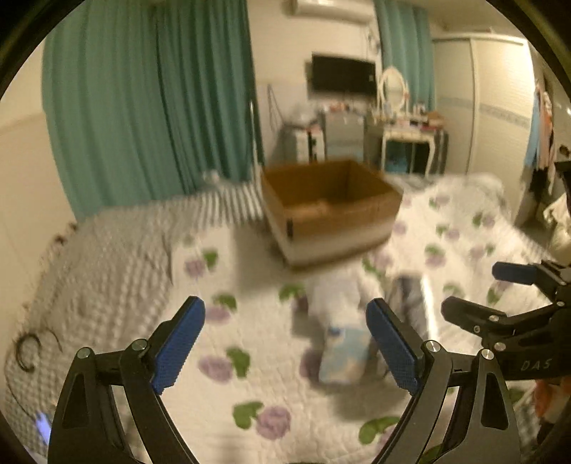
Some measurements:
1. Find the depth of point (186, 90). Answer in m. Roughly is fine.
1.60
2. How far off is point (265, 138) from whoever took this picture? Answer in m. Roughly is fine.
2.01
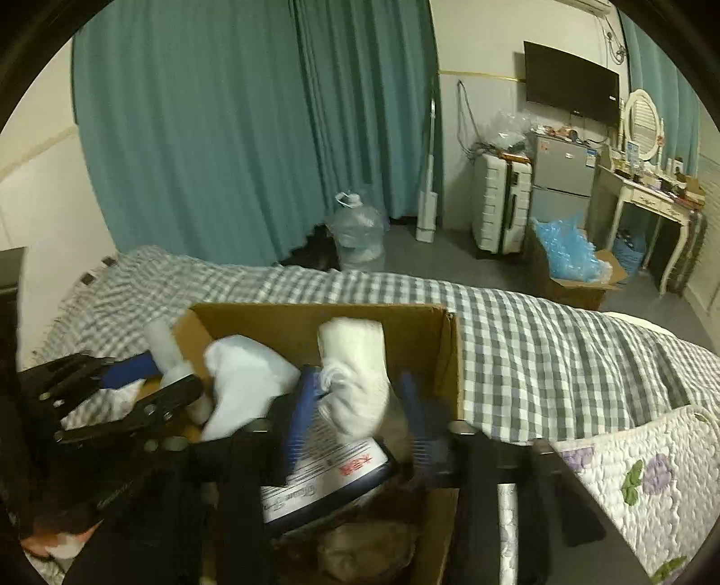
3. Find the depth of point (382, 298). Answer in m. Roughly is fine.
0.32
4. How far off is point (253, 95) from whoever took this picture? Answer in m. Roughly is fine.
1.08
